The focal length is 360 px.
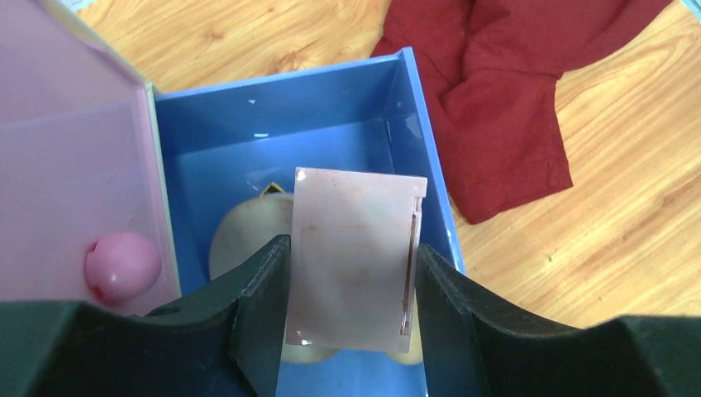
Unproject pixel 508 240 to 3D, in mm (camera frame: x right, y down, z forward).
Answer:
(131, 33, 306)

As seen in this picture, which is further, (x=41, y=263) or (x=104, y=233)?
(x=104, y=233)

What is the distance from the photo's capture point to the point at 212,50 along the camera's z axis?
0.319 metres

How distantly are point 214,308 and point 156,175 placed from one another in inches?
3.15

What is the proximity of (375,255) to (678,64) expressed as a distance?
387 millimetres

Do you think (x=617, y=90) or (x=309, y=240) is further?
(x=617, y=90)

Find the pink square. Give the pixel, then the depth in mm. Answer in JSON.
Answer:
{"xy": [355, 211], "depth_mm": 140}

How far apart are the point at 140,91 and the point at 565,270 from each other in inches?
12.89

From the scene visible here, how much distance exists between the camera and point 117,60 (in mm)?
121

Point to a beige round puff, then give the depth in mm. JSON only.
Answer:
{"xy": [240, 240], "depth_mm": 180}

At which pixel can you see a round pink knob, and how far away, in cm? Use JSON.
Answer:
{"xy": [122, 265], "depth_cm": 9.4}

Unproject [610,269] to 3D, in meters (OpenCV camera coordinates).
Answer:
(0.220, 0.058, 0.306)

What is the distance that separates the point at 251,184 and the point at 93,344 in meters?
0.185

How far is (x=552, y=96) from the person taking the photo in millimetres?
319

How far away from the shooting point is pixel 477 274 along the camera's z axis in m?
0.301

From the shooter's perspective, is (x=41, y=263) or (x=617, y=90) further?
(x=617, y=90)

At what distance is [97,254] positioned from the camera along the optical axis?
0.093 m

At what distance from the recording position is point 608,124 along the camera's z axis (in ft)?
1.063

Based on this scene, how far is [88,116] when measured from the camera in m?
0.100

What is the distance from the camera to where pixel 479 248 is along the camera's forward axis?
304 mm
